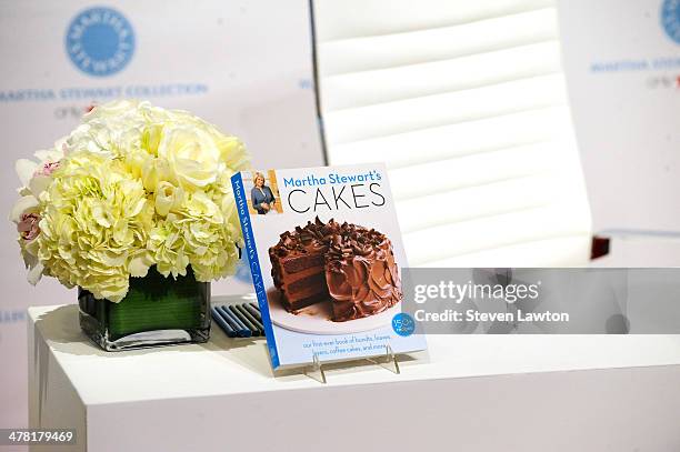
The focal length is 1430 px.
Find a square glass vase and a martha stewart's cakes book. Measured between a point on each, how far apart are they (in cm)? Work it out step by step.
Square glass vase: at (149, 313), depth ≈ 183.1 cm
Martha stewart's cakes book: at (325, 262), depth ≈ 179.0 cm
Offset across the image ≈ 23.4 cm
Depth offset = 183.1 − 179.0 = 4.1 cm
Distance = √(offset across the image² + depth offset²) = √(23.4² + 4.1²) = 23.8 cm
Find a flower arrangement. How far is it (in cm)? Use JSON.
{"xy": [130, 201], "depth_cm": 176.0}
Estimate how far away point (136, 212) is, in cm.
175.5
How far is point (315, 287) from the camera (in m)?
1.789
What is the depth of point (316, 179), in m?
1.834
